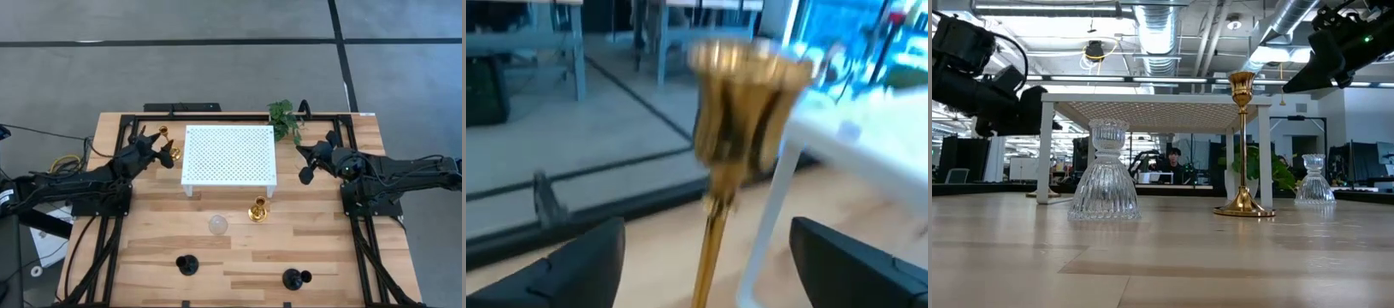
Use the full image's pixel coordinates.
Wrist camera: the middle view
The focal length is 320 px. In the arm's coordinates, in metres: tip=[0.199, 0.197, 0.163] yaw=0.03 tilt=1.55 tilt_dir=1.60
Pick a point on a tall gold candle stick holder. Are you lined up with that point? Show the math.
Tall gold candle stick holder: pixel (730, 155)
Spot straight below the gripper: (710, 234)
Error right in the image ≈ -0.001 m
Error up in the image ≈ -0.011 m, after correcting for the viewing angle (in raw pixels, the point is above the landing spot)
Image right, in the arm's axes = (cos(yaw), sin(yaw)) = (cos(0.03), sin(0.03)) = (1.000, 0.030)
Image up, in the arm's axes = (-sin(yaw), cos(yaw)) = (-0.030, 1.000)
Move = error right × image right + error up × image up = -0.001 × (1.000, 0.030) + (-0.011) × (-0.030, 1.000) = (-0.001, -0.011) m
Goal = tip + move = (0.199, 0.197) + (-0.001, -0.011) = (0.198, 0.186) m
Length of the move = √((-0.001)² + (-0.011)²) = 0.011 m
Lined up (within 0.02 m)? 0.011 < 0.02, so yes
